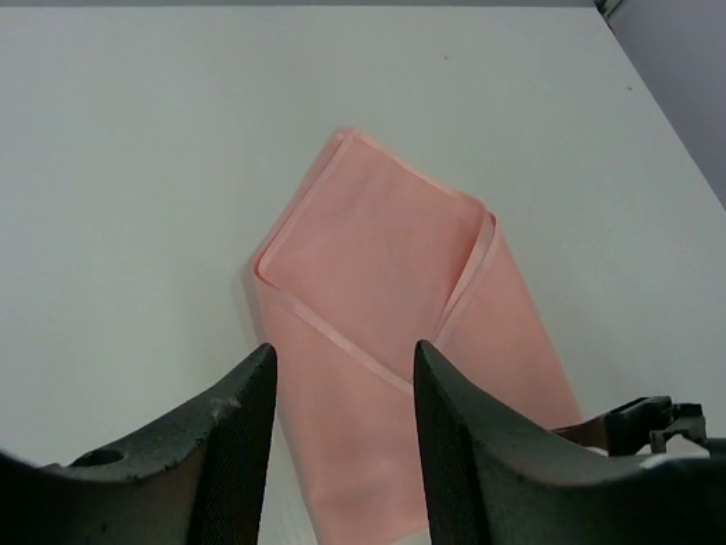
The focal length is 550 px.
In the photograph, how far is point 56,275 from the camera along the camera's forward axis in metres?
0.371

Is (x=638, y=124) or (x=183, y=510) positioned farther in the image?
(x=638, y=124)

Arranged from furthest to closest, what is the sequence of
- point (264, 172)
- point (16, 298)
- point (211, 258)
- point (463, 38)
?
point (463, 38) > point (264, 172) > point (211, 258) > point (16, 298)

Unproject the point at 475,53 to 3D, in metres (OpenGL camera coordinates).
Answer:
(0.128, 0.248, -0.625)

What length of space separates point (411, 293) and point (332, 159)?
0.461 ft

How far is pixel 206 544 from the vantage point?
0.076 meters

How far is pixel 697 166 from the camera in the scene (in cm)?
68.1

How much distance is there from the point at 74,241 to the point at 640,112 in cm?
65.1

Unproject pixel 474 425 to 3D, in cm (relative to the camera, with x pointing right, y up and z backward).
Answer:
(1.8, -2.5, -8.9)

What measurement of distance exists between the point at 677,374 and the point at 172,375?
0.459 m

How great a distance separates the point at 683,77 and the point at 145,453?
84.4 cm

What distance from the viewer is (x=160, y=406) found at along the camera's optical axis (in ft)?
1.179

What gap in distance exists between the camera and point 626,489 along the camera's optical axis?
0.040m

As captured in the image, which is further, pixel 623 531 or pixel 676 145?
pixel 676 145

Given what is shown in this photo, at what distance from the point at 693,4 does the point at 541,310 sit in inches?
19.47

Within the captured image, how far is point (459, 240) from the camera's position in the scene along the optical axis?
0.501 metres

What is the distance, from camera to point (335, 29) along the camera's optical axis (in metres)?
0.567

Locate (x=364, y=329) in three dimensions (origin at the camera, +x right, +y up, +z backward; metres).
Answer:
(0.001, -0.045, -0.432)

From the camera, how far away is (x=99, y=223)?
1.303ft

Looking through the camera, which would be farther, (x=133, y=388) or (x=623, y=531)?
(x=133, y=388)

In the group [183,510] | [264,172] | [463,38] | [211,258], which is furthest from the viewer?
[463,38]

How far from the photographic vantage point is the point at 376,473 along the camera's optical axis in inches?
15.21

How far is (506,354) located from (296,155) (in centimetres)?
25.0
